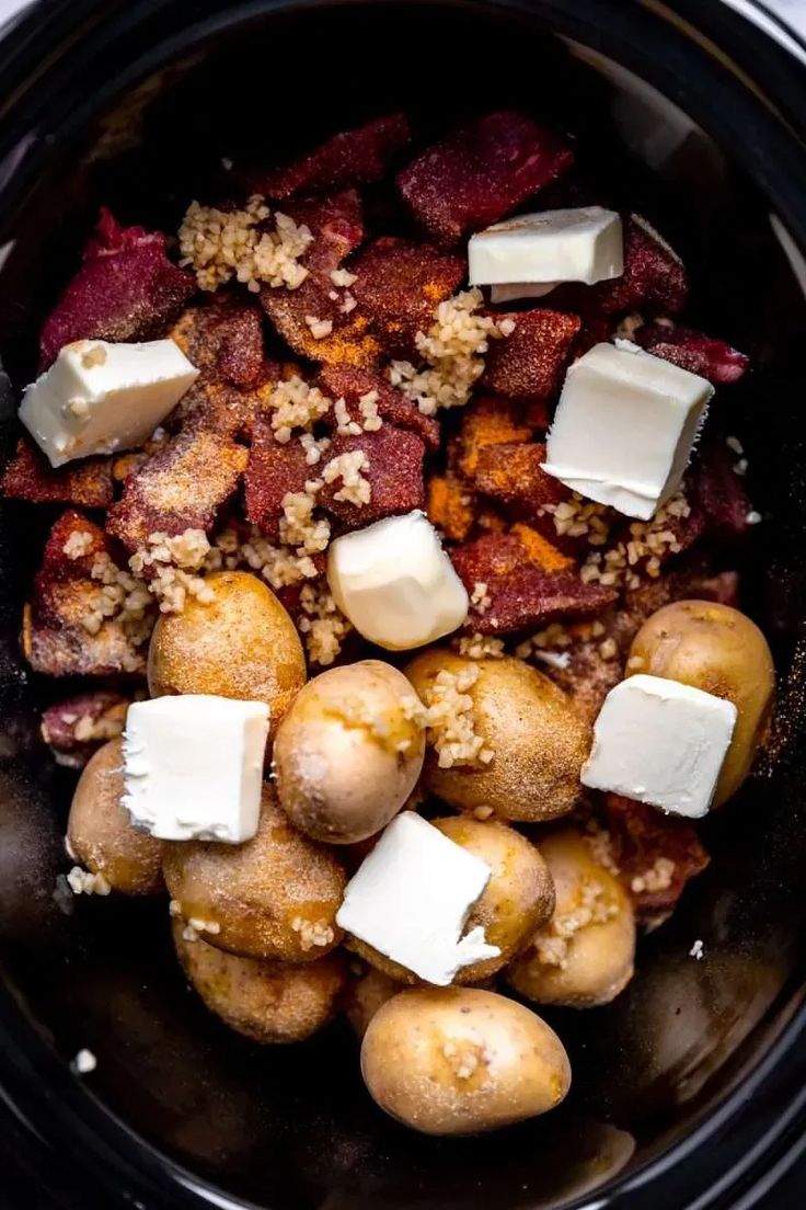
the baby potato located at 460,1060 span ... 5.0 cm
the red meat chunk located at 481,174 span ... 4.1 cm
the red meat chunk located at 481,174 z distance from camera ... 49.7 cm
estimated width of the potato with brown spot located at 714,671 ... 4.3 cm
